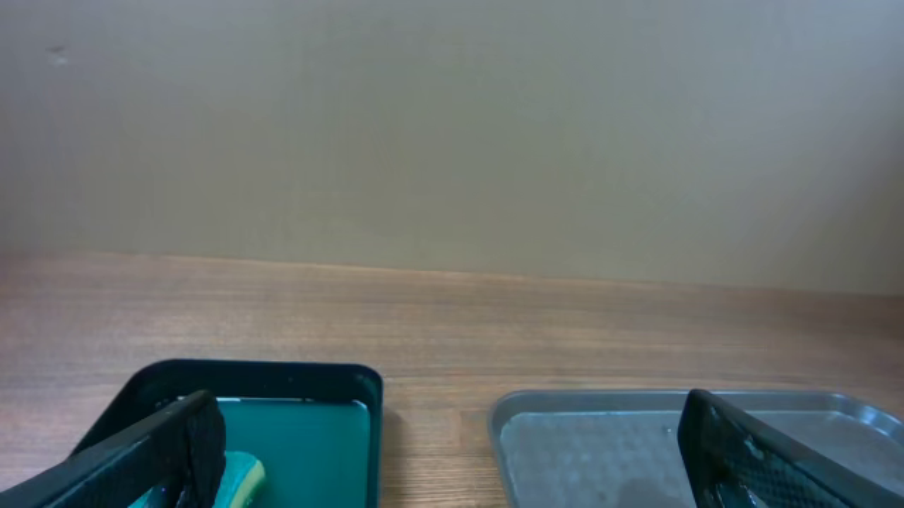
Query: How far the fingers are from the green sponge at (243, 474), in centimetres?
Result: 25.8 cm, roughly.
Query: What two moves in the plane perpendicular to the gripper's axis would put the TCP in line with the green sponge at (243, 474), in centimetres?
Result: You'd move 13.3 cm left and 18.1 cm down.
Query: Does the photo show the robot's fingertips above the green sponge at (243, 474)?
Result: Yes.
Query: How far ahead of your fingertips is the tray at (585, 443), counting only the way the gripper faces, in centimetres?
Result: 20.5 cm along the approach axis.
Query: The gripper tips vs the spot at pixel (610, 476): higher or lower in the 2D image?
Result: In the 2D image, the gripper tips appear higher than the spot at pixel (610, 476).
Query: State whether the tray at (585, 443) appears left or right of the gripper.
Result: Right, judging by the image.
